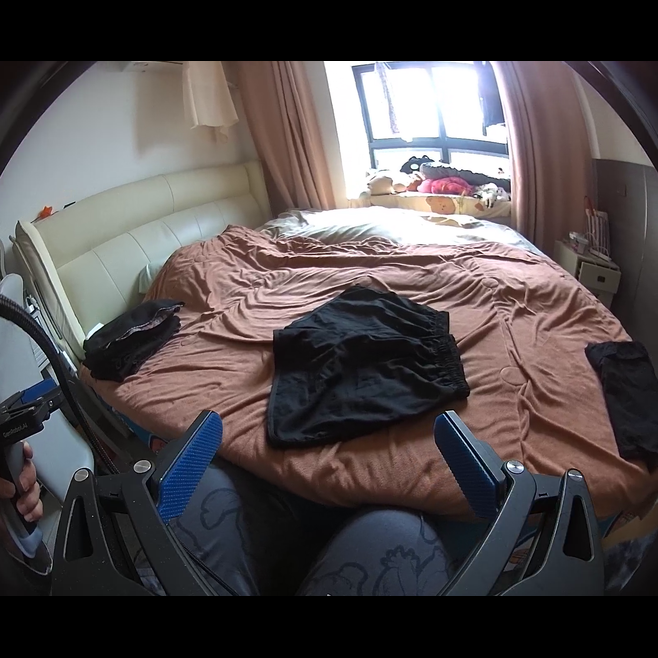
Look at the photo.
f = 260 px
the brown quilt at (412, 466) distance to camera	10.2 inches
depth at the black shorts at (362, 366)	16.2 inches
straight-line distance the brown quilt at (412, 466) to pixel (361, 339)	9.1 inches
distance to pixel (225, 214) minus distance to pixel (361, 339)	42.4 inches
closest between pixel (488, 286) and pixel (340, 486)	Pixel (340, 486)
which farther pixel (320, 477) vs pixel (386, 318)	Pixel (386, 318)
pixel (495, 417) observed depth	11.4 inches
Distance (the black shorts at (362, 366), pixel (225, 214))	61.0 inches
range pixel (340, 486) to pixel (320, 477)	1.0 inches
